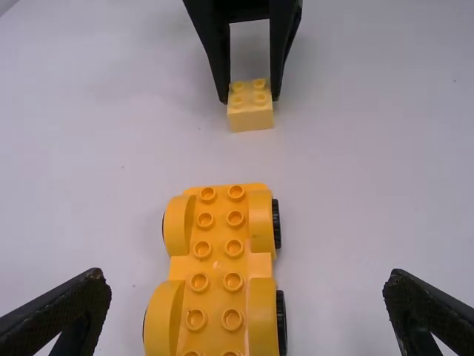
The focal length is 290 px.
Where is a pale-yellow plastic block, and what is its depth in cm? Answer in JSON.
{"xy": [249, 104], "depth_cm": 20.3}
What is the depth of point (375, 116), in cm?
20.7
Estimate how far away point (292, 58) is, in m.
0.26
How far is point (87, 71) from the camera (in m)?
0.30
